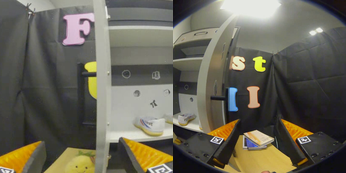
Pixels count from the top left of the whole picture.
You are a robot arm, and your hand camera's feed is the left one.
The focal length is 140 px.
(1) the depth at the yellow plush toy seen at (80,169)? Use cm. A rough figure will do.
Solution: ~57cm.
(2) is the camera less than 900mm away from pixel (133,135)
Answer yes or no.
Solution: Yes.
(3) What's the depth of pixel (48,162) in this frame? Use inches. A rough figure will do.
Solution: ~43in.
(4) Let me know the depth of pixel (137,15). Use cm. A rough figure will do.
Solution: ~63cm.
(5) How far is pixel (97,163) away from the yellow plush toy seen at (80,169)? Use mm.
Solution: ~480mm.
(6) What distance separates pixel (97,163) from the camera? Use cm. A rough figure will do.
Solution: ~22cm.
